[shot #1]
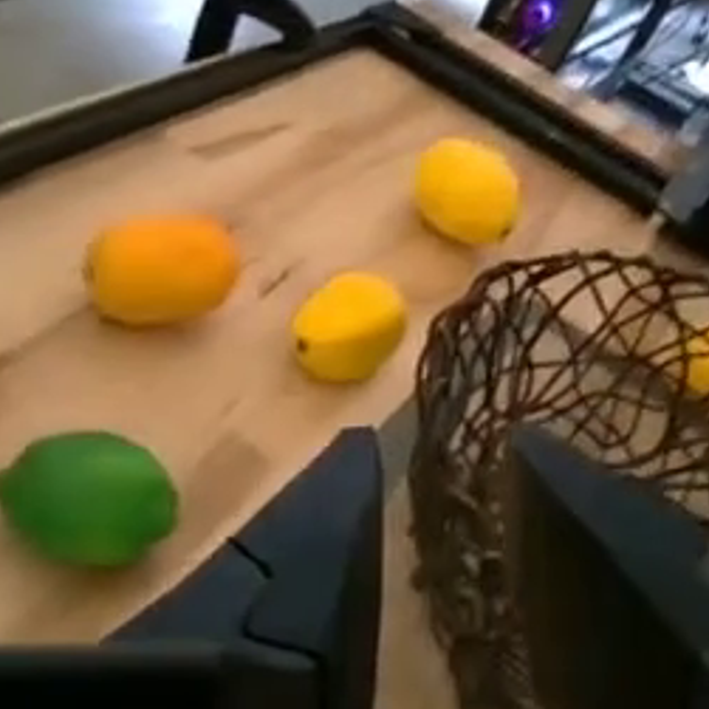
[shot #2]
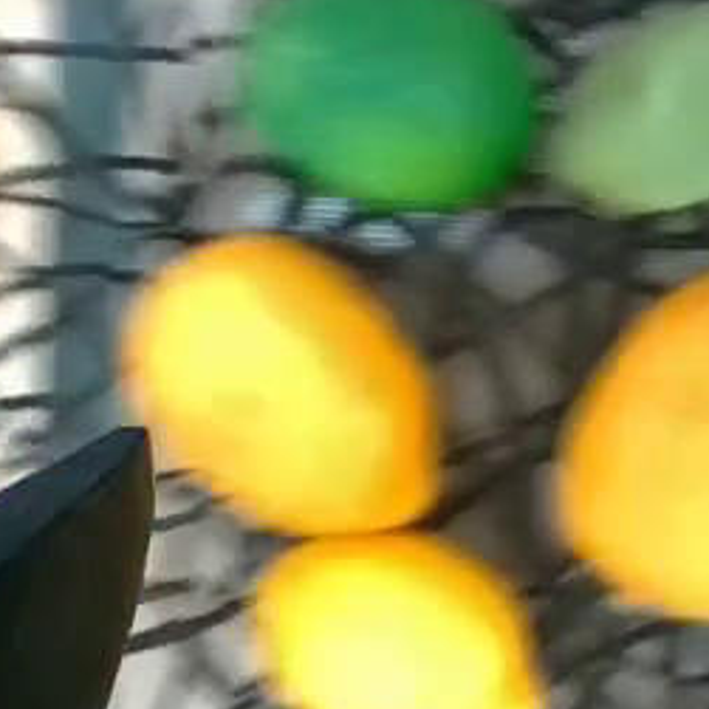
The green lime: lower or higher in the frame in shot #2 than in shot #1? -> higher
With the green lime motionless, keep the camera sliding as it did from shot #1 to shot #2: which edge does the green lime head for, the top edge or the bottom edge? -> the top edge
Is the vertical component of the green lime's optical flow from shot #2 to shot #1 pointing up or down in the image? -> down
